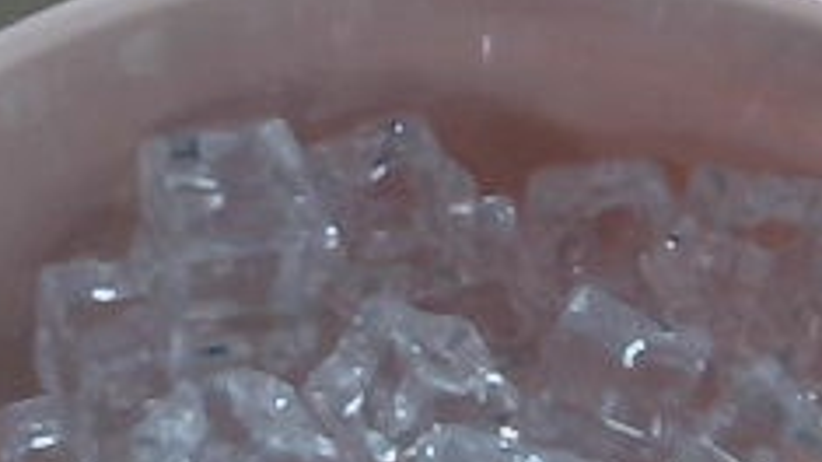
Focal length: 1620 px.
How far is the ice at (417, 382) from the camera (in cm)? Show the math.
Actual size ≈ 2.3 cm
Edges: (351, 449), (475, 326)
Apparent size = √((475 - 351)² + (449 - 326)²) = 175 px
Depth = focal length × actual size / apparent size = 1620 × 2.3 / 175 = 21.3 cm
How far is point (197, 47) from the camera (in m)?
0.168
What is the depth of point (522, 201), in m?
0.209
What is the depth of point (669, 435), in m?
0.206
